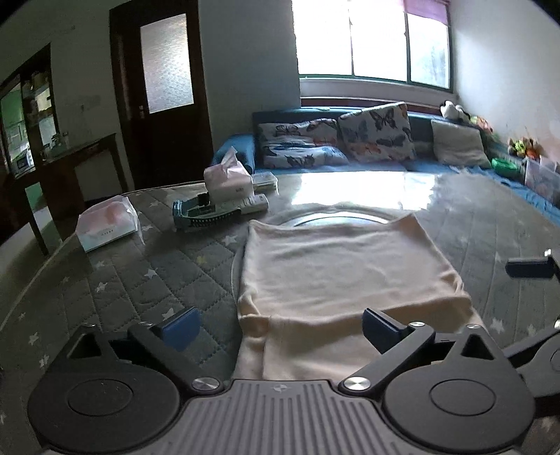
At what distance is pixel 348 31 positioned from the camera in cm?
209.8

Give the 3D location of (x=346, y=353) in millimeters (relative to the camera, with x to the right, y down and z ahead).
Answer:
(59, 96, 216)

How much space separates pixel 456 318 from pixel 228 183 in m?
0.44

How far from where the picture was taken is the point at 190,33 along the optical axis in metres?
1.61

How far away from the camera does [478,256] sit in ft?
1.07

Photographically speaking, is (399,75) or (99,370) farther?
(399,75)

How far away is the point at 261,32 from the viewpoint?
160.5 cm

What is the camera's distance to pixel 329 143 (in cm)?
188.7

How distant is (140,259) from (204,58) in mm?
2092

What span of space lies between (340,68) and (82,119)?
2.79 m

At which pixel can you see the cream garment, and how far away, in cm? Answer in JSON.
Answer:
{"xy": [335, 273], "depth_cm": 32.8}

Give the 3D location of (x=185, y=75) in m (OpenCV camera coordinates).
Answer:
(-0.931, -1.659, 1.998)

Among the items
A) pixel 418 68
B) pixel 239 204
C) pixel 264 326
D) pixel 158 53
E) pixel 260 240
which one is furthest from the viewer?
pixel 418 68

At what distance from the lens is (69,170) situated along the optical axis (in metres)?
1.49

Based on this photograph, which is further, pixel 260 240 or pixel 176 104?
pixel 176 104

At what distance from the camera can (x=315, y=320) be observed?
24.1cm

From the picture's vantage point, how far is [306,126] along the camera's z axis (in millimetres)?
1854

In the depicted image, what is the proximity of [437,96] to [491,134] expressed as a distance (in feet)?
2.90
